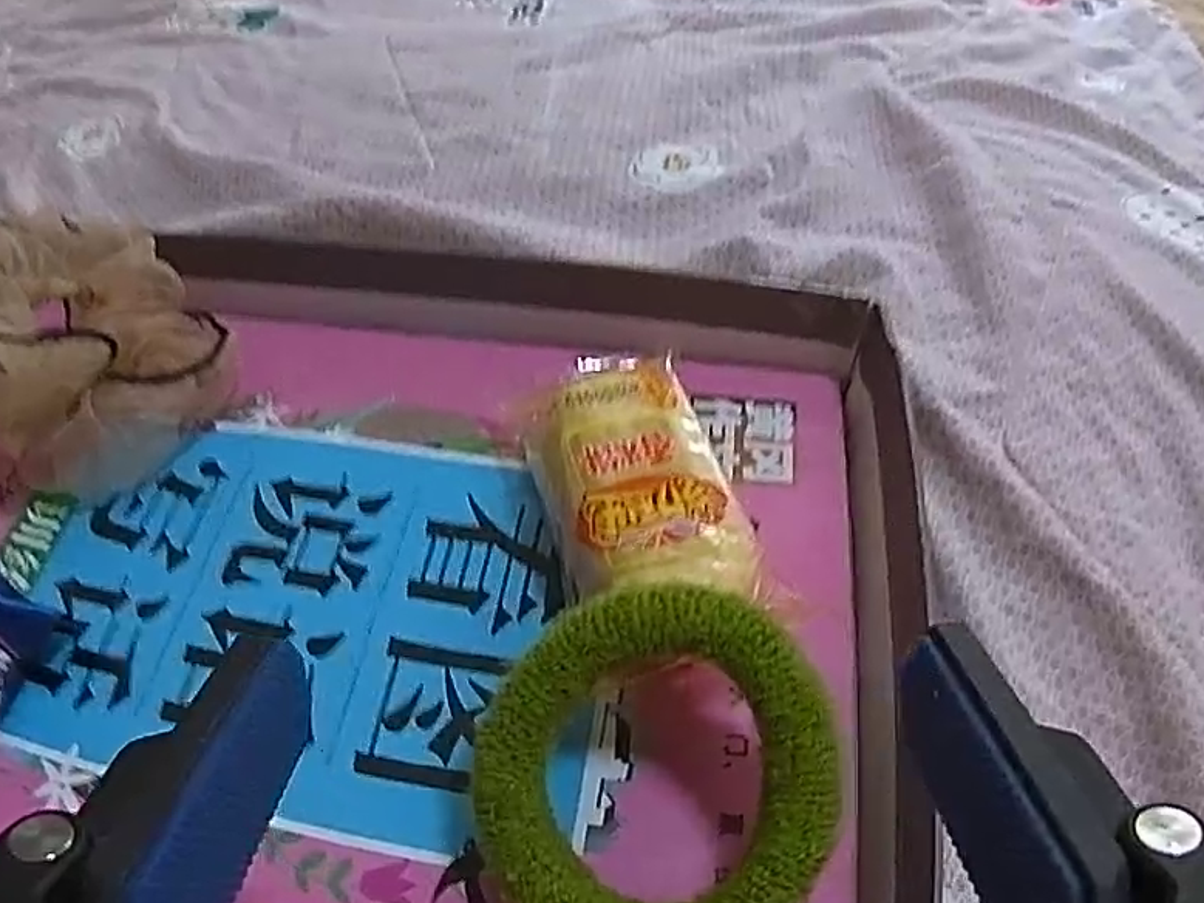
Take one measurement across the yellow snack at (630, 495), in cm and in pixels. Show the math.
Actual size ~ 4.1 cm
Edges: (560, 523), (717, 463)
Size in pixels = sqrt((717 - 560)**2 + (523 - 463)**2) = 168 px
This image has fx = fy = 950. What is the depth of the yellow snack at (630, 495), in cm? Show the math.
Distance = focal length * actual size / size in pixels = 950 * 4.1 / 168 = 23.2 cm
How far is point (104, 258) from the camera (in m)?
0.262
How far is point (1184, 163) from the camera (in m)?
0.406
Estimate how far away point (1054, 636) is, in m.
0.220
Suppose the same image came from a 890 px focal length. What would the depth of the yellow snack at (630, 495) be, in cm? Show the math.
Distance = focal length * actual size / size in pixels = 890 * 4.1 / 168 = 21.7 cm
